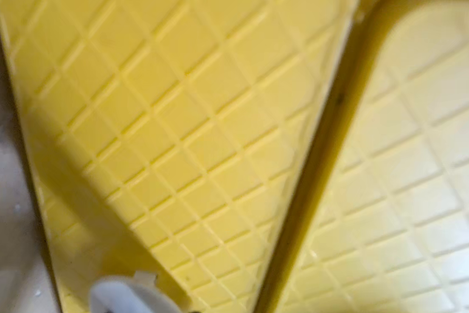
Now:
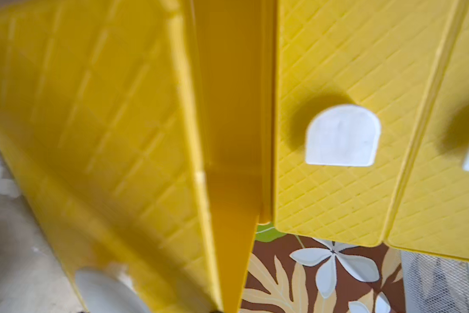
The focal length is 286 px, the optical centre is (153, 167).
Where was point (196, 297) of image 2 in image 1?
moved
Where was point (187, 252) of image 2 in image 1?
moved
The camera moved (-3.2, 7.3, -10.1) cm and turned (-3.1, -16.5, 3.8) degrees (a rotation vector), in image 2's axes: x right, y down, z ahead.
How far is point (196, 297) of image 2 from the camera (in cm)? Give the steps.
In image 1: it moved, so can't triangulate
Estimated depth ~ 8.6 cm
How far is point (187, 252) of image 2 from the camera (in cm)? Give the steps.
In image 1: it moved, so can't triangulate
Estimated depth ~ 7.7 cm
